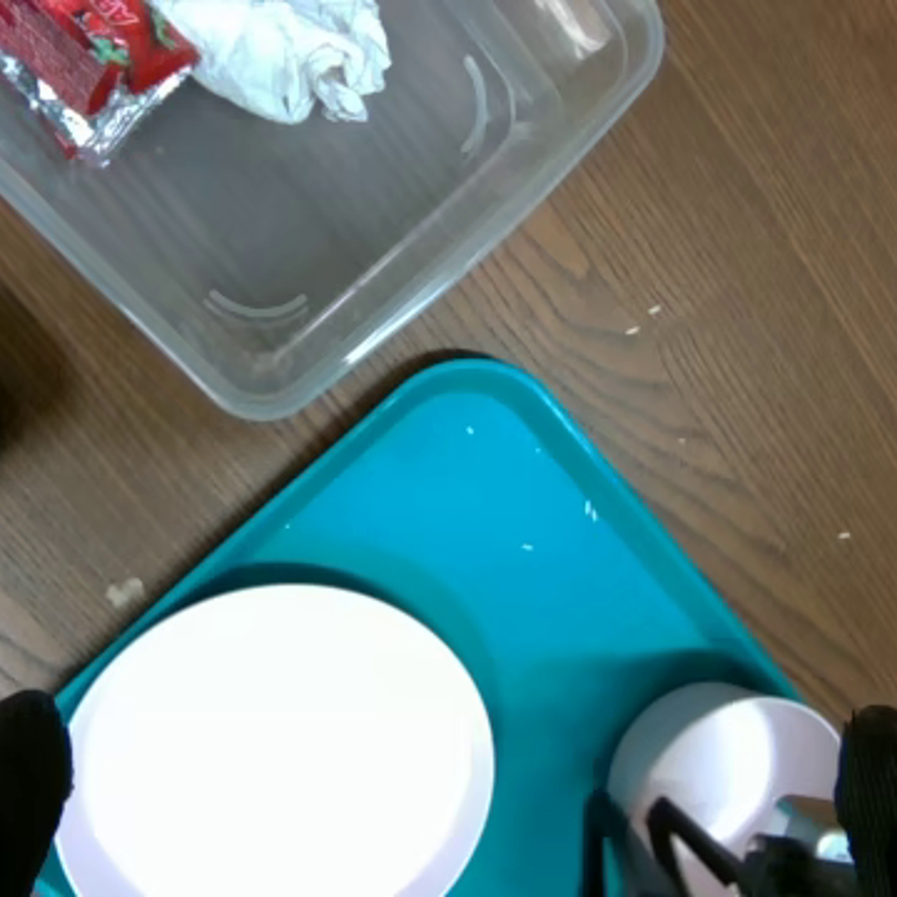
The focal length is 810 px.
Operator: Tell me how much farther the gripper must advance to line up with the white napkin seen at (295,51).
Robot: Roughly 24.0 centimeters
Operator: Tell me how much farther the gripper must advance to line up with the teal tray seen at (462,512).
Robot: Roughly 24.5 centimeters
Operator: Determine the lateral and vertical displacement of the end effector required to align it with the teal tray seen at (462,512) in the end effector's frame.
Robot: 0.2 centimeters right, 11.2 centimeters down
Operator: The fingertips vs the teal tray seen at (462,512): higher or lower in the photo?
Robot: Lower
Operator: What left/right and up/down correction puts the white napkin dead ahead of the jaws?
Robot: 5.6 centimeters left, 7.4 centimeters up
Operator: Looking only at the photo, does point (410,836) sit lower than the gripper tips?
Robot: Yes
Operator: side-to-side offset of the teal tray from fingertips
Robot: 0.2 centimeters right
